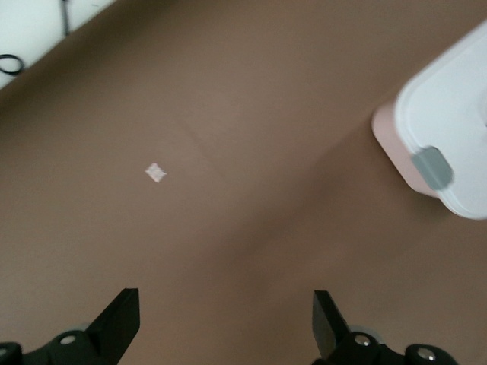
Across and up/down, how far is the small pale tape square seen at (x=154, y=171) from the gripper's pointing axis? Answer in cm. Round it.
15 centimetres left, 6 centimetres up
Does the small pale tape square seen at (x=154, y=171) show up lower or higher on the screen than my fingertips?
higher
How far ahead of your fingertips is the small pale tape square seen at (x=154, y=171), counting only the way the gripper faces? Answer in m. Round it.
0.37 metres
